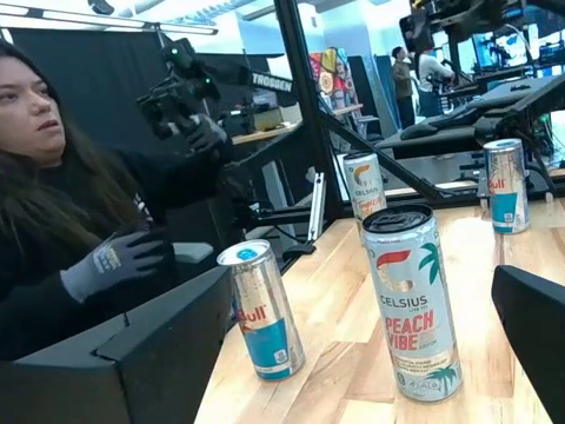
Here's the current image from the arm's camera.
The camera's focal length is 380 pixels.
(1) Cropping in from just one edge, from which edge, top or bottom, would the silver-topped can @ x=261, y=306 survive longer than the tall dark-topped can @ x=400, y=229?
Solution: Top
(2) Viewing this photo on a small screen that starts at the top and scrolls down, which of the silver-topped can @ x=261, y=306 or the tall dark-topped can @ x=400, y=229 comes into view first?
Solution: The tall dark-topped can
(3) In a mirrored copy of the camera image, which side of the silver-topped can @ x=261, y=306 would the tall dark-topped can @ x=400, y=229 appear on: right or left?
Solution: Left
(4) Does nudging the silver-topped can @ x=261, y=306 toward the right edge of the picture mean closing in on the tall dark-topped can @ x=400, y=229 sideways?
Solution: Yes
